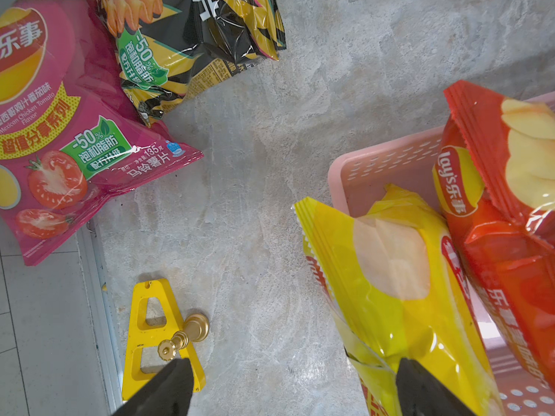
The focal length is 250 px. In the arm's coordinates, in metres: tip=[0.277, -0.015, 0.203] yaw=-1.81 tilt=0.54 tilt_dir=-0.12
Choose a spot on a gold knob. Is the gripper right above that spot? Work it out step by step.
Gold knob: pixel (187, 334)
Where the gripper would land: (307, 283)
Gap right in the picture ≈ -0.131 m
Gap up in the picture ≈ -0.047 m
Picture right, in the arm's axes = (cos(yaw), sin(yaw)) = (cos(-1.81), sin(-1.81)) = (-0.237, -0.972)
Picture up, in the arm's axes = (-sin(yaw), cos(yaw)) = (0.972, -0.237)
Move = gap right * picture right + gap up * picture up = -0.131 * (-0.237, -0.972) + (-0.047) * (0.972, -0.237) = (-0.015, 0.138) m
Target = tip + move = (0.277, -0.015) + (-0.015, 0.138) = (0.262, 0.123) m
Length of the move = sqrt((-0.015)^2 + 0.138^2) = 0.139 m
Lined up (within 0.02 m)? 0.139 >= 0.02, so no
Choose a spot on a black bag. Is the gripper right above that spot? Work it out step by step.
Black bag: pixel (195, 33)
Where the gripper would land: (307, 283)
Gap right in the picture ≈ -0.100 m
Gap up in the picture ≈ 0.227 m
Picture right, in the arm's axes = (cos(yaw), sin(yaw)) = (cos(-1.81), sin(-1.81)) = (-0.237, -0.972)
Picture up, in the arm's axes = (-sin(yaw), cos(yaw)) = (0.972, -0.237)
Move = gap right * picture right + gap up * picture up = -0.100 * (-0.237, -0.972) + 0.227 * (0.972, -0.237) = (0.244, 0.043) m
Target = tip + move = (0.277, -0.015) + (0.244, 0.043) = (0.521, 0.028) m
Length of the move = sqrt(0.244^2 + 0.043^2) = 0.248 m
Lined up (within 0.02 m)? 0.248 >= 0.02, so no
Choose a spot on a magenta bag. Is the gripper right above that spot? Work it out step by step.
Magenta bag: pixel (42, 126)
Where the gripper would land: (307, 283)
Gap right in the picture ≈ -0.242 m
Gap up in the picture ≈ 0.147 m
Picture right, in the arm's axes = (cos(yaw), sin(yaw)) = (cos(-1.81), sin(-1.81)) = (-0.237, -0.972)
Picture up, in the arm's axes = (-sin(yaw), cos(yaw)) = (0.972, -0.237)
Move = gap right * picture right + gap up * picture up = -0.242 * (-0.237, -0.972) + 0.147 * (0.972, -0.237) = (0.200, 0.200) m
Target = tip + move = (0.277, -0.015) + (0.200, 0.200) = (0.477, 0.185) m
Length of the move = sqrt(0.200^2 + 0.200^2) = 0.283 m
Lined up (within 0.02 m)? 0.283 >= 0.02, so no
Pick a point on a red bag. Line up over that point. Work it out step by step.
Red bag: pixel (530, 231)
Where the gripper would land: (307, 283)
Gap right in the picture ≈ 0.119 m
Gap up in the picture ≈ 0.049 m
Picture right, in the arm's axes = (cos(yaw), sin(yaw)) = (cos(-1.81), sin(-1.81)) = (-0.237, -0.972)
Picture up, in the arm's axes = (-sin(yaw), cos(yaw)) = (0.972, -0.237)
Move = gap right * picture right + gap up * picture up = 0.119 * (-0.237, -0.972) + 0.049 * (0.972, -0.237) = (0.019, -0.127) m
Target = tip + move = (0.277, -0.015) + (0.019, -0.127) = (0.296, -0.142) m
Length of the move = sqrt(0.019^2 + (-0.127)^2) = 0.128 m
Lined up to begin with (within 0.02 m)? 0.128 >= 0.02, so no
